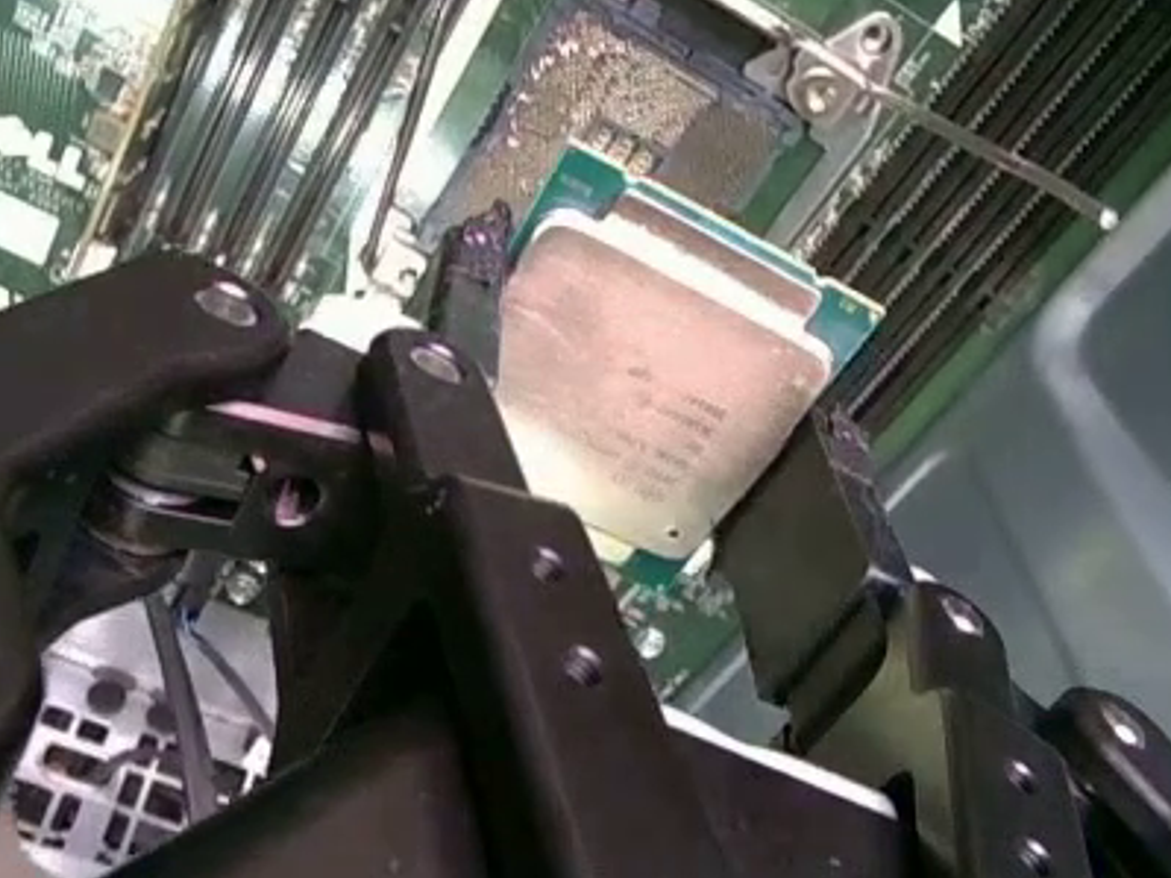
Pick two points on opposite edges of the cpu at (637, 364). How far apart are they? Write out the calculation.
Actual size ≈ 4.2 cm
Opposite edges: (506, 289), (781, 447)
Apparent size = √((781 − 506)² + (447 − 289)²) = 317 px
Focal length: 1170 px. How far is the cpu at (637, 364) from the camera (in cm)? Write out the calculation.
Depth = focal length × actual size ÷ apparent size = 1170 × 4.2 ÷ 317 = 15.5 cm
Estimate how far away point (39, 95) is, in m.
0.215
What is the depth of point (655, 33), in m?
0.203
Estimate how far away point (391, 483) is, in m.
0.102
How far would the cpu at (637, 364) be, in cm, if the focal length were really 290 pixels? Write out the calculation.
Depth = focal length × actual size ÷ apparent size = 290 × 4.2 ÷ 317 = 3.8 cm
